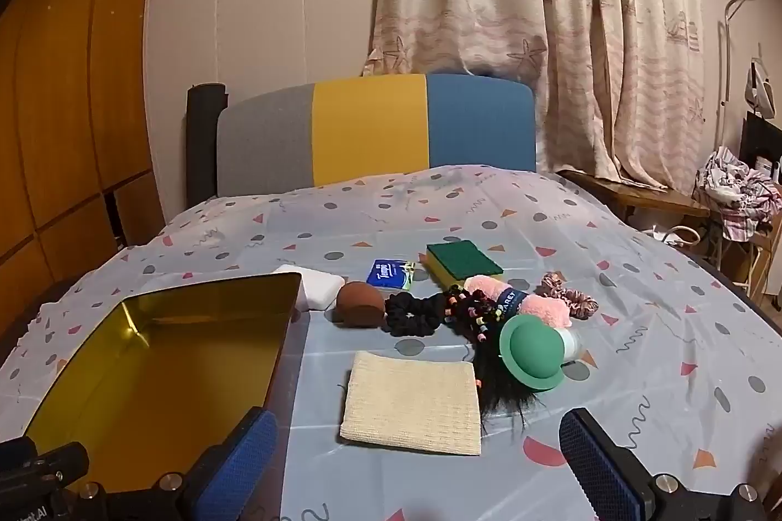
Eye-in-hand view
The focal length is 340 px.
Query: Is the cloth @ [400, 403] more than 0.22 metres in width? Return a boolean.
Result: False
